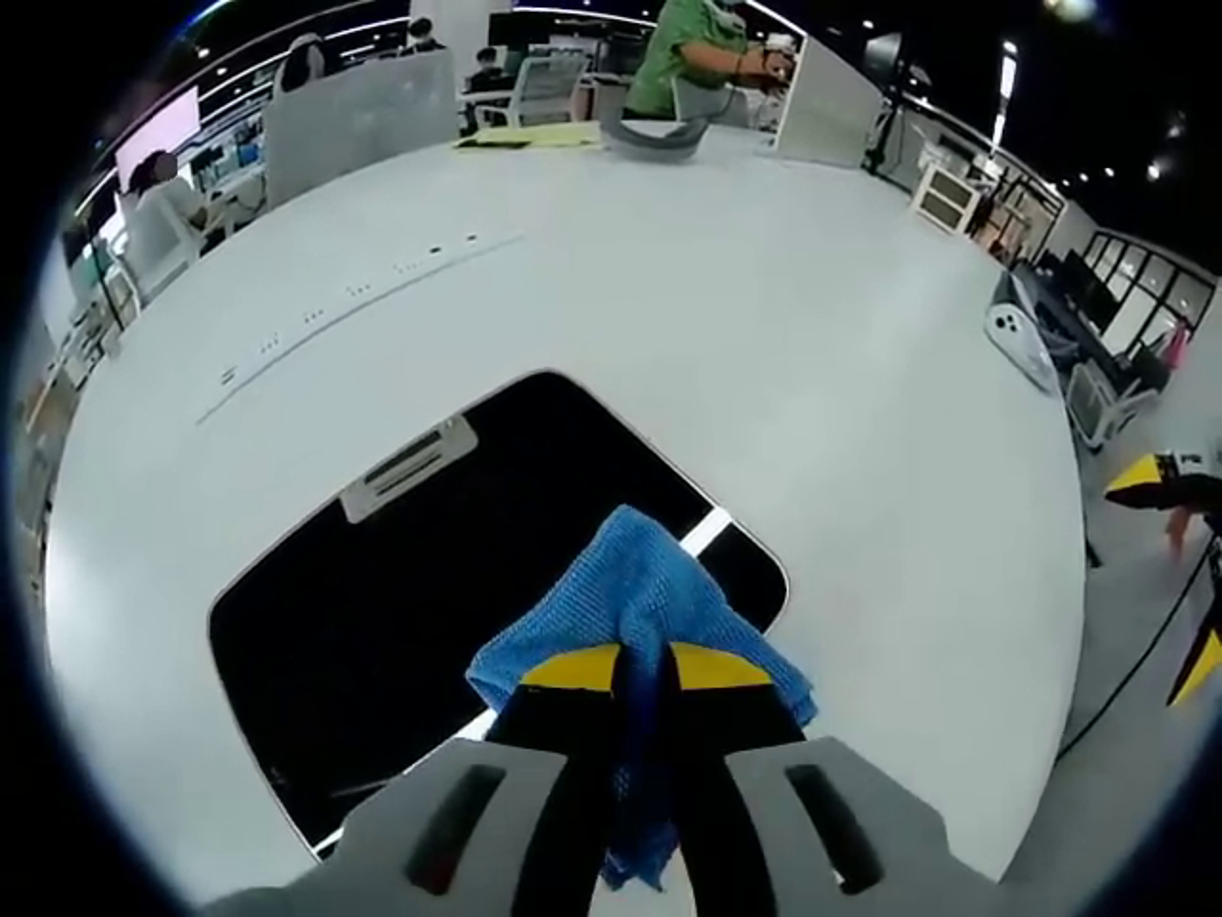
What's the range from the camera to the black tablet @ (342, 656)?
about 11.0 cm
